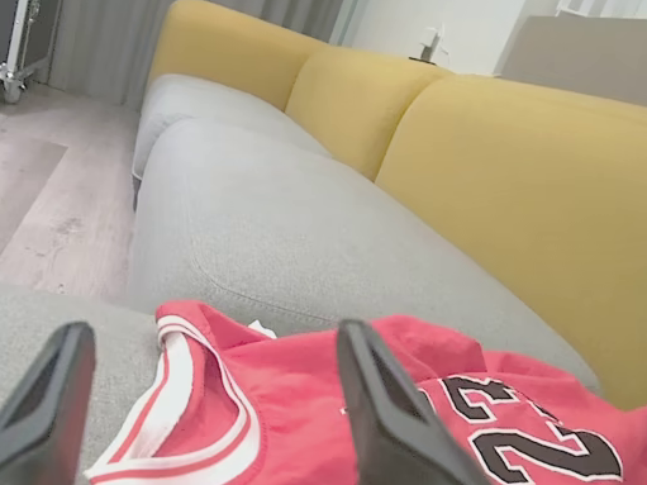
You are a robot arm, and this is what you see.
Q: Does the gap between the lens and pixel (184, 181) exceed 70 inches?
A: No.
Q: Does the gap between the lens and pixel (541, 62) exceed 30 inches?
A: Yes.
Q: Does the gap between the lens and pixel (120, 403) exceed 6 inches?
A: Yes.
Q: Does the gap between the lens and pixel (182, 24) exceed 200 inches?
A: No.
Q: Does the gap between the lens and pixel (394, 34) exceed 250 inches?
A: No.
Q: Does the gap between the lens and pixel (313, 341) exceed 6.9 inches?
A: Yes.
